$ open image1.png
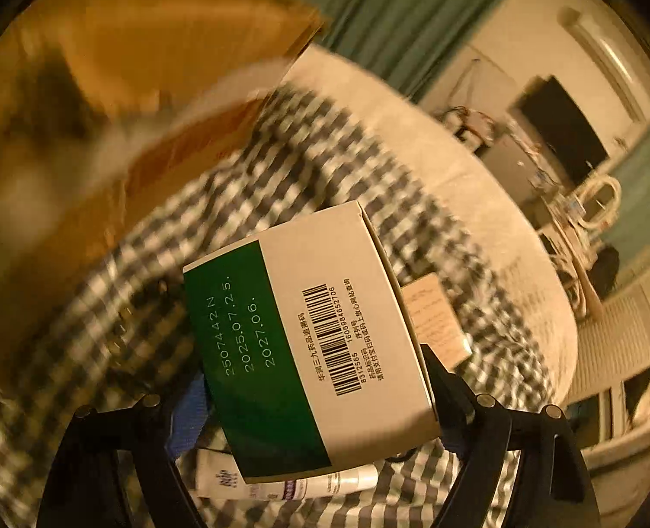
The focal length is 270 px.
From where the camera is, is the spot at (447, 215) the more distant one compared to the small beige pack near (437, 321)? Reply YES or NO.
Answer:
YES
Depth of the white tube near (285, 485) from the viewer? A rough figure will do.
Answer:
0.11 metres
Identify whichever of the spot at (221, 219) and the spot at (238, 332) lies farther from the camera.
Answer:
The spot at (221, 219)
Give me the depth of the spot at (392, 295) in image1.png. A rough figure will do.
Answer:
0.08 metres
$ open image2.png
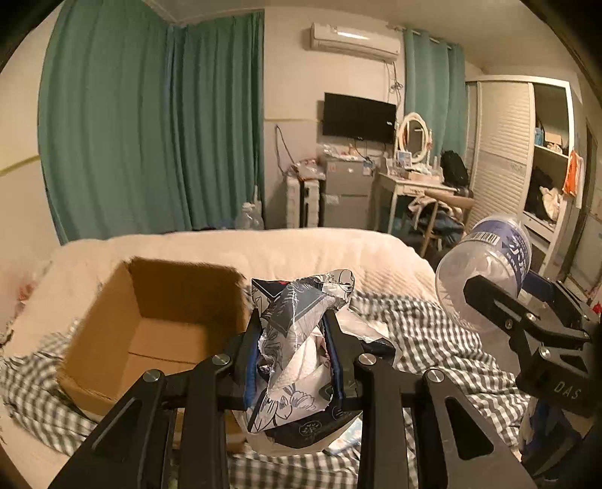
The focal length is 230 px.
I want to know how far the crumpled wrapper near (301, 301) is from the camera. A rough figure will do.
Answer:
0.10 metres
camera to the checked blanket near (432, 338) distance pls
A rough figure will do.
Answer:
0.41 metres
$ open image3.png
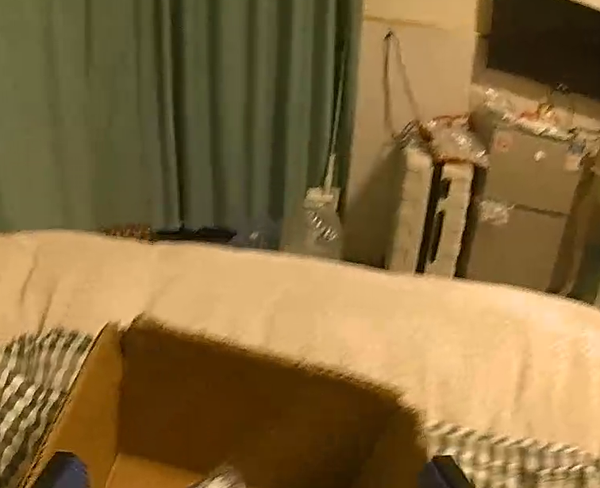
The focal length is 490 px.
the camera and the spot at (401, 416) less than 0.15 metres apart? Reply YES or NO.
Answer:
NO
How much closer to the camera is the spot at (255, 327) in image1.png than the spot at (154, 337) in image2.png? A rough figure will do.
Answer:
0.29 metres
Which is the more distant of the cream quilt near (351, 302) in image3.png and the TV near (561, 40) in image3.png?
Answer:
The TV
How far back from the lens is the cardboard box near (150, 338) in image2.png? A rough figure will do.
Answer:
0.36 metres
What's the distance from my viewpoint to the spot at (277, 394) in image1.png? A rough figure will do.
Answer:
0.07 metres
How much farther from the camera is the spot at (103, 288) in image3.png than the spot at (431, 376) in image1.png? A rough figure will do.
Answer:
0.51 metres
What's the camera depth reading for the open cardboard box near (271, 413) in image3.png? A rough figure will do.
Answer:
0.35 metres
